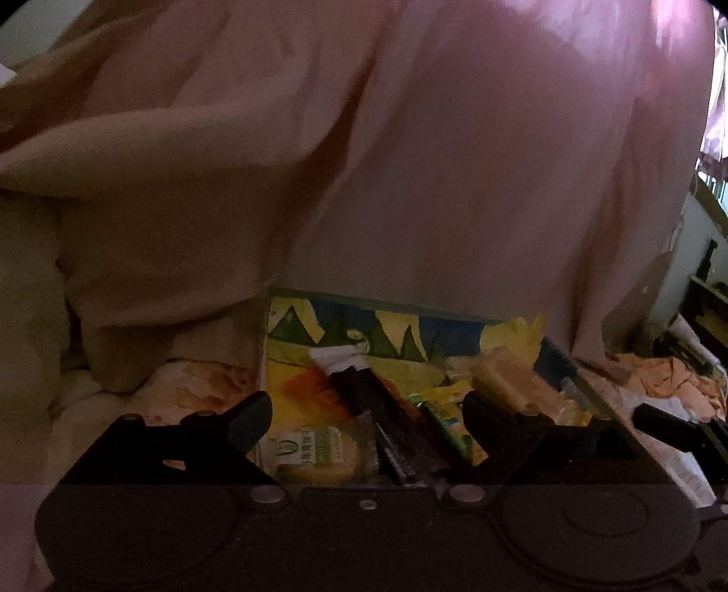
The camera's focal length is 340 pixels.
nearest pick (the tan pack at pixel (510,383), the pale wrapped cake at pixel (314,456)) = pale wrapped cake
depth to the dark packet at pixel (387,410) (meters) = 0.240
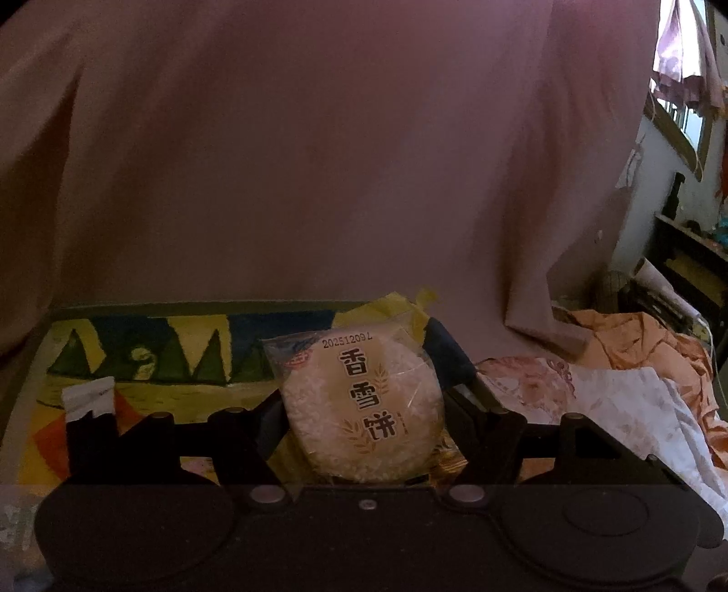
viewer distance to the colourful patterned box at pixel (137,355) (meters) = 0.227
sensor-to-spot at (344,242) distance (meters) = 0.355
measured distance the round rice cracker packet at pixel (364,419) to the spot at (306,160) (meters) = 0.259
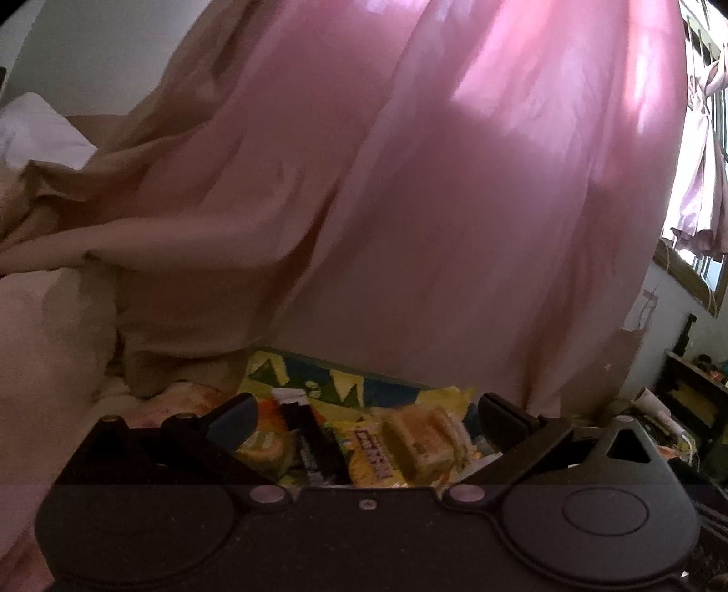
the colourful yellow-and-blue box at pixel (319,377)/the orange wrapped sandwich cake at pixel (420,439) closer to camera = orange wrapped sandwich cake
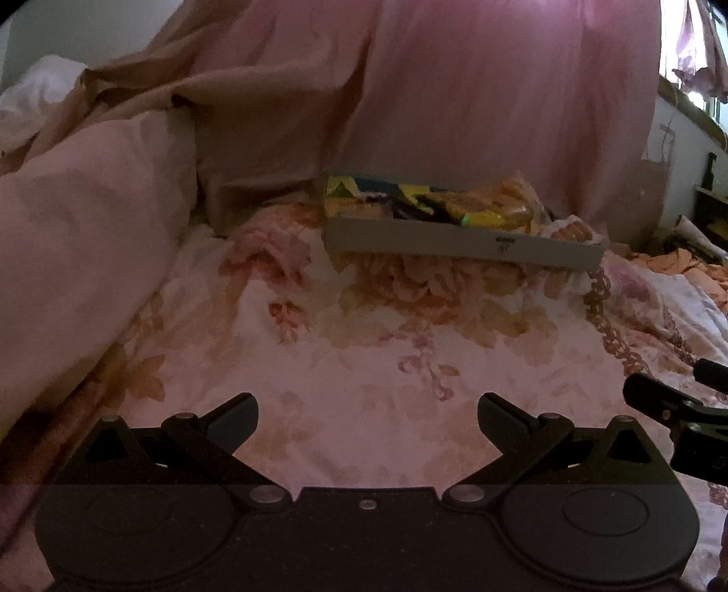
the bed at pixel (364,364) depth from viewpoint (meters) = 0.288
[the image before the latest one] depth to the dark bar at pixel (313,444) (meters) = 0.334
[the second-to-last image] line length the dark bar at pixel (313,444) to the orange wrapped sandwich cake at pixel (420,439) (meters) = 0.119
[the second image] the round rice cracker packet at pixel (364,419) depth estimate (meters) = 0.132
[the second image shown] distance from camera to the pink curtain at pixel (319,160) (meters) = 0.303
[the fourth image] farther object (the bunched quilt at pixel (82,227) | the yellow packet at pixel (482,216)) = yellow packet
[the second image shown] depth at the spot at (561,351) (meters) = 0.451
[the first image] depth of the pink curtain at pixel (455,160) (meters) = 0.403
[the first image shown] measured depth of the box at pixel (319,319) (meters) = 0.354
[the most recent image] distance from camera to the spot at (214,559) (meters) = 0.037
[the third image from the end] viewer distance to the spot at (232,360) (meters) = 0.258
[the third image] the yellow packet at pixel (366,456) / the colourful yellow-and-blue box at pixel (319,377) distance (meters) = 0.201
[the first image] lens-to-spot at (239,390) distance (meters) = 0.247
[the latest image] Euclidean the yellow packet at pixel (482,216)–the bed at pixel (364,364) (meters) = 0.183
